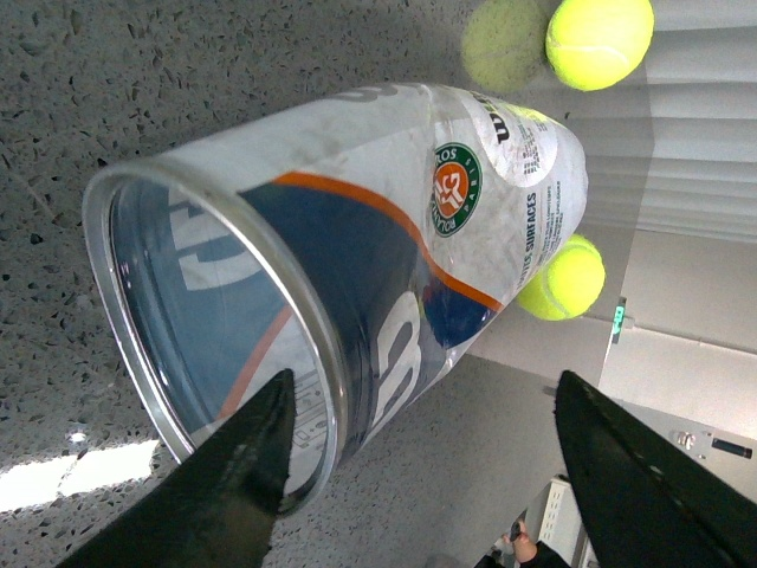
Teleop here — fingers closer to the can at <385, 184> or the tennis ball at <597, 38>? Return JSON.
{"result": "can"}
